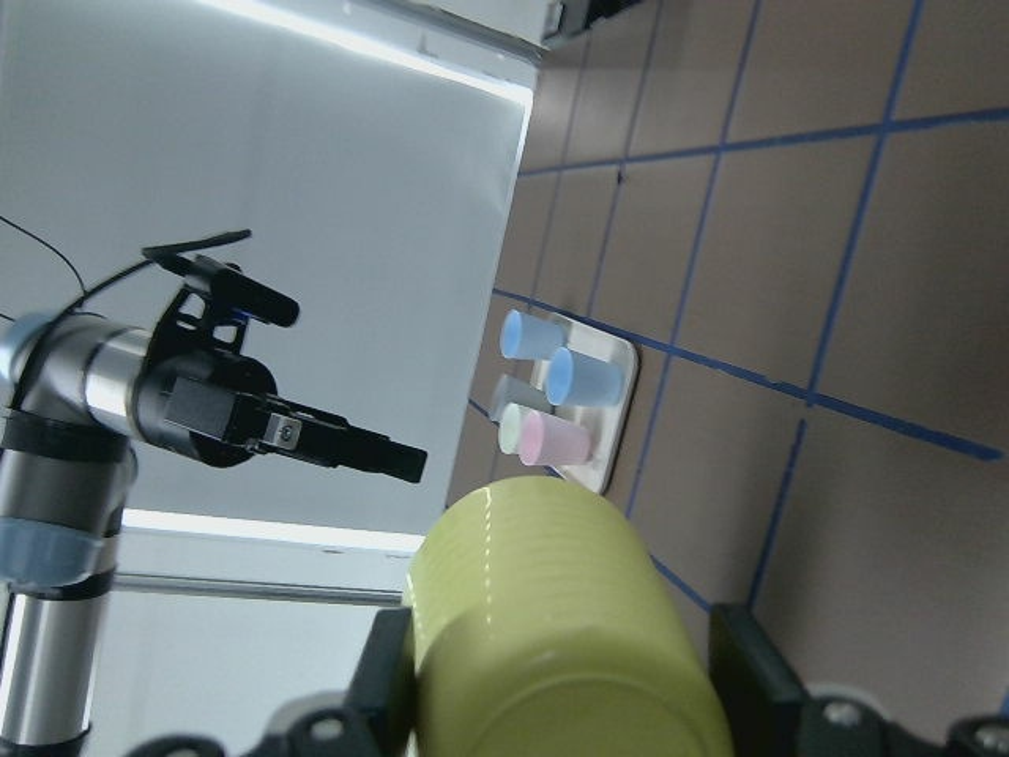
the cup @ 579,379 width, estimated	66 millimetres
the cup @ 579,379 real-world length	103 millimetres
